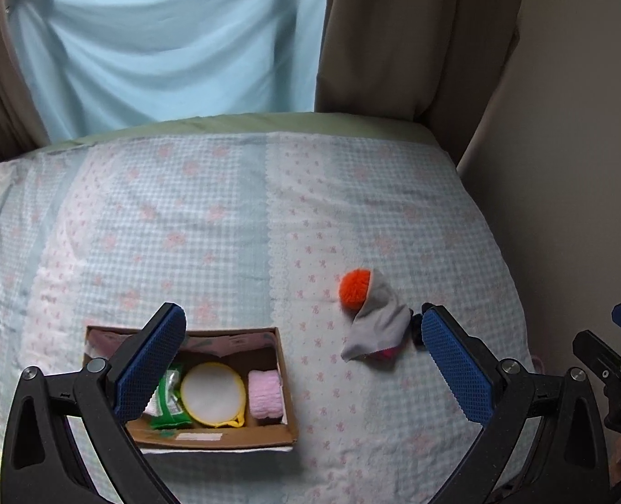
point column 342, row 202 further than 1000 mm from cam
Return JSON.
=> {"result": false}
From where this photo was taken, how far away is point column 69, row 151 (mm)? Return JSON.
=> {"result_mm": 648}
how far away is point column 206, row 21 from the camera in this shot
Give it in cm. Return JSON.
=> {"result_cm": 64.1}
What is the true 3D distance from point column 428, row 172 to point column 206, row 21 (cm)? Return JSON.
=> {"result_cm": 85.1}
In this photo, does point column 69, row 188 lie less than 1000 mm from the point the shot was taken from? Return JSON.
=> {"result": true}
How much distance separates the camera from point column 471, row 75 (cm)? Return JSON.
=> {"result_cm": 64.0}
